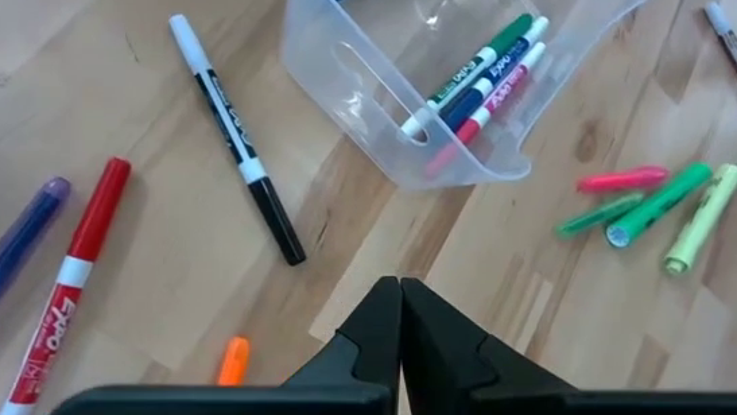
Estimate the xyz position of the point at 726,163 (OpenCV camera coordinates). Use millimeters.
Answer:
(323, -39, 393)

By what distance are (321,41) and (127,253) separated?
13.0 centimetres

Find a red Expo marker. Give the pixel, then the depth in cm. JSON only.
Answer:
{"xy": [66, 295], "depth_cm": 18.0}

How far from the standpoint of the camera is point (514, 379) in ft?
0.195

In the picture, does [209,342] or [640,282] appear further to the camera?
[640,282]

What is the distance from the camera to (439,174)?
0.213m

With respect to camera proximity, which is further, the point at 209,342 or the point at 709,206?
the point at 709,206

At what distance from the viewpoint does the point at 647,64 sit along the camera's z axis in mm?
368

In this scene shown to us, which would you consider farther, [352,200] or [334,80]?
[352,200]

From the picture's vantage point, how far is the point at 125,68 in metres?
0.211

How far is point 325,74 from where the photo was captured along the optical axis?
0.213 meters

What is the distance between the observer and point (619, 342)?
0.311 m

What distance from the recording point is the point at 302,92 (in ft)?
0.801

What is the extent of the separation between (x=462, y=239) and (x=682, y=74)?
279 mm

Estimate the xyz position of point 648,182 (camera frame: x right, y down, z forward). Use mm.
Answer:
(217, -19, 337)

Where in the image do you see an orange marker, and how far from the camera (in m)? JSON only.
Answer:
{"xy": [231, 360], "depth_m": 0.204}

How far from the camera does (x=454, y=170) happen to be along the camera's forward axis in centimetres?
20.0

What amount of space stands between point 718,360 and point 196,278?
408 mm

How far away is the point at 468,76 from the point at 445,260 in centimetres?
11.6
